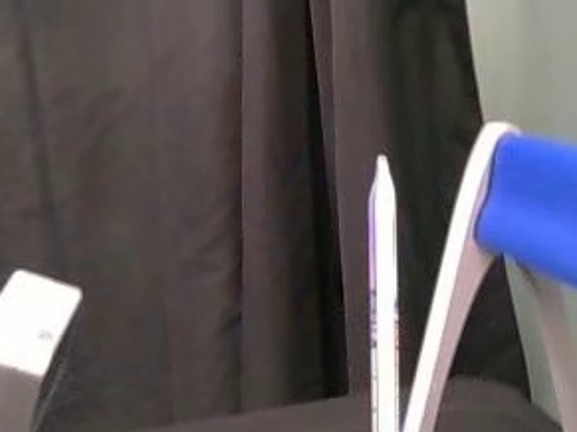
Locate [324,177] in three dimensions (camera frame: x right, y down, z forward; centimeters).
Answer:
(4.8, -5.1, 102.2)

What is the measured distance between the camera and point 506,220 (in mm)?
453

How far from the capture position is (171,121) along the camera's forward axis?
1.150 m

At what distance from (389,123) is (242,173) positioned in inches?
10.59

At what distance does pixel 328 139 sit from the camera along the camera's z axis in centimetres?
94.9

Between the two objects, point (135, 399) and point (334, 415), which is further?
point (135, 399)

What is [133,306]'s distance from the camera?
47.94 inches

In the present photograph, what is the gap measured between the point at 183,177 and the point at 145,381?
12.93 inches

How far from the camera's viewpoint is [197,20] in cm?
111.1

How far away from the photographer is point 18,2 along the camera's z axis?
46.16 inches

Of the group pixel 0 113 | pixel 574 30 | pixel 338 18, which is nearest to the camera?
pixel 338 18

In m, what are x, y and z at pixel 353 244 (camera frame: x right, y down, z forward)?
(0.072, 0.031, 0.856)

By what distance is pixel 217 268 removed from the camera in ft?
3.705

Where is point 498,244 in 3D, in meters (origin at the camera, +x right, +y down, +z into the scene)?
(0.125, 0.017, 0.460)

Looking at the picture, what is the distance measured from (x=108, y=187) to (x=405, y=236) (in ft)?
1.740

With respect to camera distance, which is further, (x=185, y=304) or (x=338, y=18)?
(x=185, y=304)

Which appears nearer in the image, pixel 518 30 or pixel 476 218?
pixel 476 218

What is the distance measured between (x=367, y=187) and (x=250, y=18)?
1.004 ft

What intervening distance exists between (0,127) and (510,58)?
79.0 centimetres

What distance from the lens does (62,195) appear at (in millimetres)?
1215

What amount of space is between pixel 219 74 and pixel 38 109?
299mm

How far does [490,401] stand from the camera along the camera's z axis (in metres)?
0.715

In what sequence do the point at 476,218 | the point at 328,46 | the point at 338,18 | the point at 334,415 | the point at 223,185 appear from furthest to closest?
the point at 223,185 → the point at 328,46 → the point at 338,18 → the point at 334,415 → the point at 476,218
